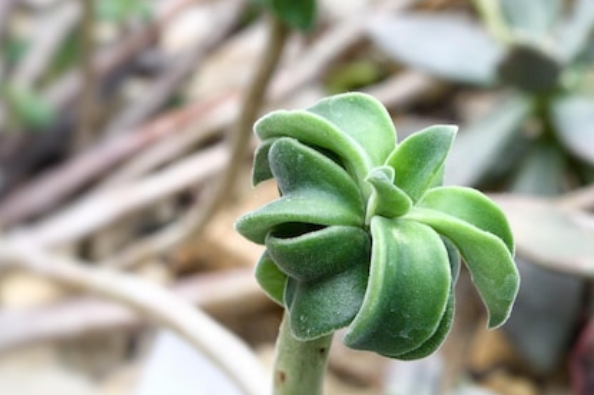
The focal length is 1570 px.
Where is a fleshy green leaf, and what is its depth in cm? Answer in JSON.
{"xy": [570, 239], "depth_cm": 44.7}
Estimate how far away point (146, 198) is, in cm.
53.3
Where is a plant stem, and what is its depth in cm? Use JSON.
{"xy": [234, 162], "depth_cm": 44.9}
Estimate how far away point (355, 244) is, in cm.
29.0
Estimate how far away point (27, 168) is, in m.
0.608
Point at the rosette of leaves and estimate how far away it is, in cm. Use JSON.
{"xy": [371, 228], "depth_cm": 28.4}
